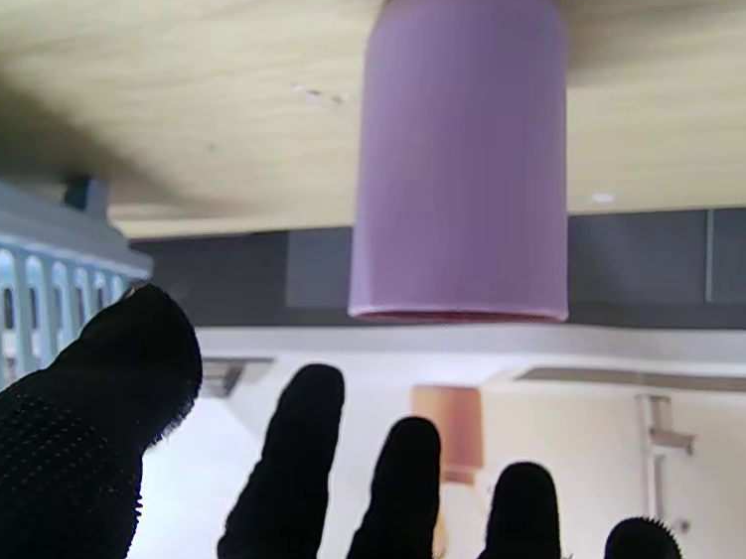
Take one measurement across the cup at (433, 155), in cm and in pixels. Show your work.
Actual size ~ 6.0 cm
Edges: (360, 155), (565, 155)
Size in the image = 565 - 360 = 205 px
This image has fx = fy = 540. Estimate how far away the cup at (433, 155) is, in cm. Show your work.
Distance = focal length * actual size / size in the image = 540 * 6.0 / 205 = 15.8 cm
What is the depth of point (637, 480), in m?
0.419
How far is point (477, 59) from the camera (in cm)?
14.7
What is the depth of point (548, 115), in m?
0.154
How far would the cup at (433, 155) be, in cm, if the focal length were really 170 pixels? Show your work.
Distance = focal length * actual size / size in the image = 170 * 6.0 / 205 = 5.0 cm
